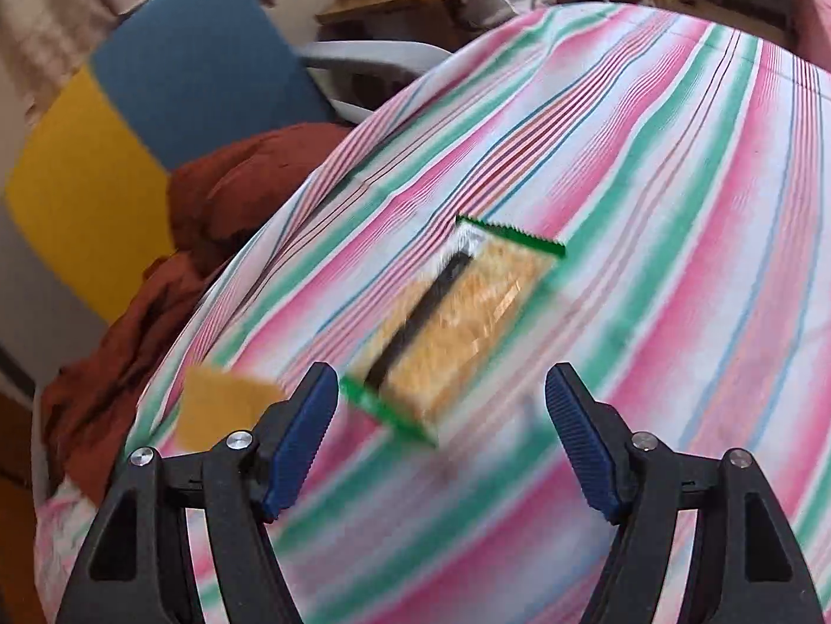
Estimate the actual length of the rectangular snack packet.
Approximately 11.0 cm.
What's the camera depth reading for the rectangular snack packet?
Approximately 15.7 cm.
